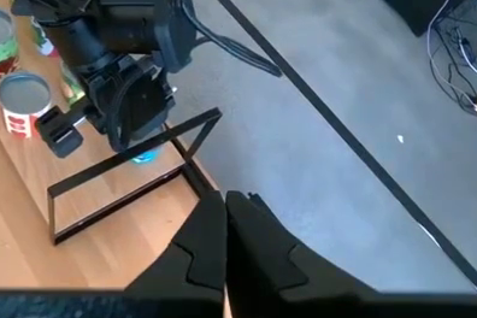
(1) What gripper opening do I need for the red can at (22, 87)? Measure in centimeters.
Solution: 5.5 cm
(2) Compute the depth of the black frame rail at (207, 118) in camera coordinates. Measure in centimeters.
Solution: 43.3 cm
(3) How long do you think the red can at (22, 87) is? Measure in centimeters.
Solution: 8.0 cm
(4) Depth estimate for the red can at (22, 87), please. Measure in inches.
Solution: 18.9 in
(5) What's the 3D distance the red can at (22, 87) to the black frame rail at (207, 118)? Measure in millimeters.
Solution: 234 mm
